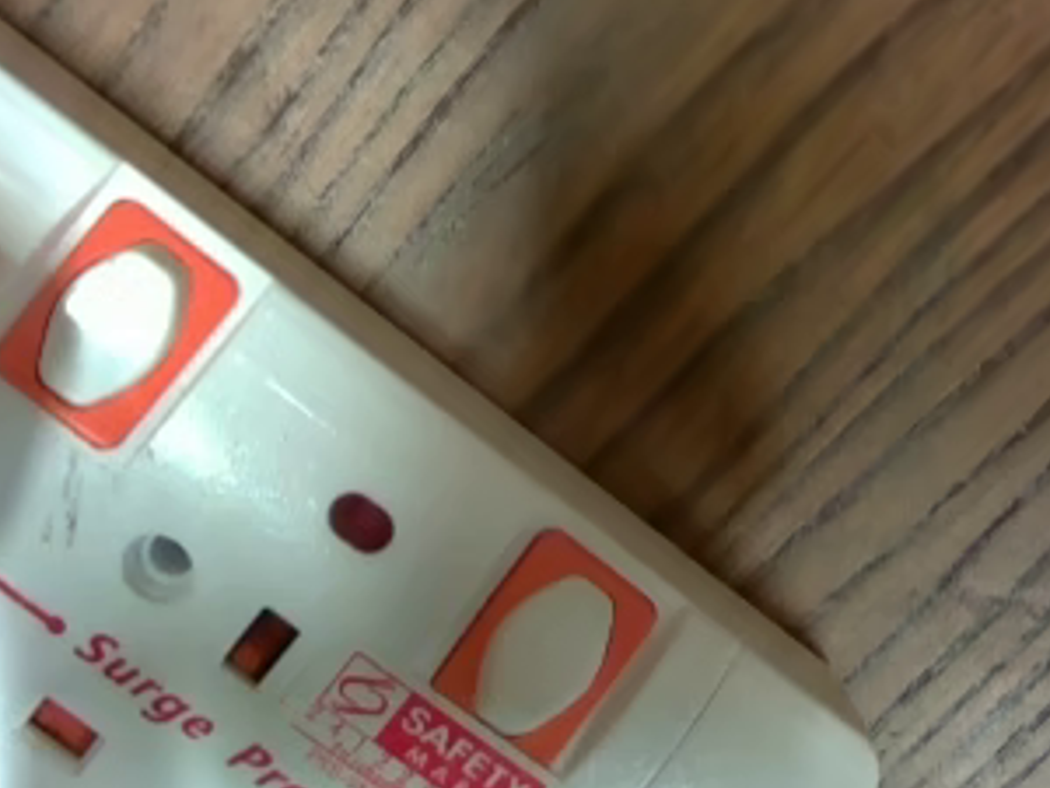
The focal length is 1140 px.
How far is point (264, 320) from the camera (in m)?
0.115
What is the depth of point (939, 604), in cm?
13.8
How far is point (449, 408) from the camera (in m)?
0.120
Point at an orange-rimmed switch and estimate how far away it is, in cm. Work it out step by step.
Pixel: (547, 649)
Edges: (491, 722), (607, 564)
Size in the image = √((607 - 491)² + (722 - 564)²) = 196 px
Actual size ≈ 2.0 cm
Distance from the camera = focal length · actual size / size in the image = 1140 · 2.0 / 196 = 11.6 cm
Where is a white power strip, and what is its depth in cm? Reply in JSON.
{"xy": [306, 653], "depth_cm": 11.7}
